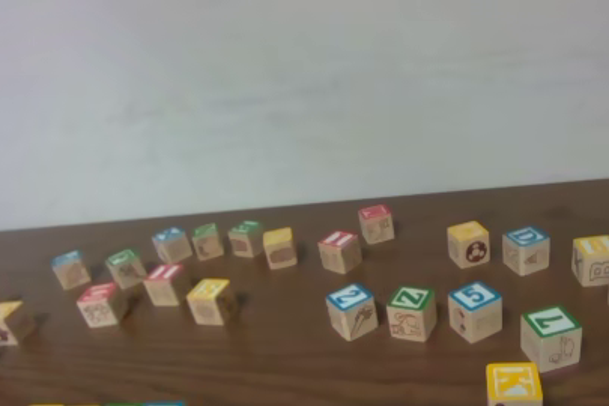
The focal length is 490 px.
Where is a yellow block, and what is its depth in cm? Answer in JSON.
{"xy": [513, 381], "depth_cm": 29.0}
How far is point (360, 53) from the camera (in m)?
0.548
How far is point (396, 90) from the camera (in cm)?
56.3
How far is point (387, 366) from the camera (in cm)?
36.2
